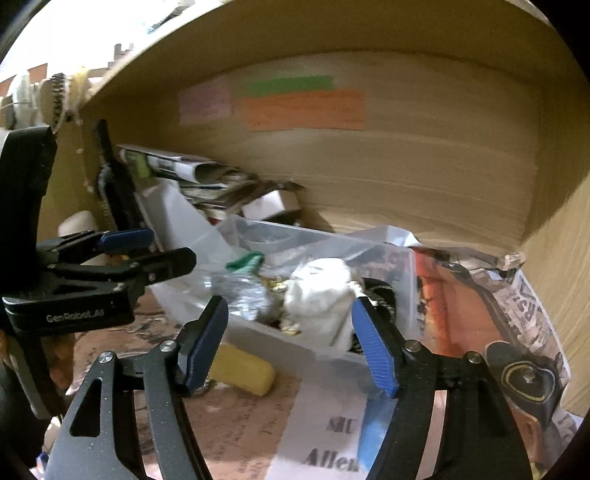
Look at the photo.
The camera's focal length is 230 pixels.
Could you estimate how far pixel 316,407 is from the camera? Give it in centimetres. 16.3 centimetres
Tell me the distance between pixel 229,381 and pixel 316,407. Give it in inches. 3.2 inches
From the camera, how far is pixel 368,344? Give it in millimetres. 89 millimetres
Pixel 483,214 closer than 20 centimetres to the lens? Nope
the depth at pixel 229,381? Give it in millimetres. 170 millimetres
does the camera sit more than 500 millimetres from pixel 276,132 Nope
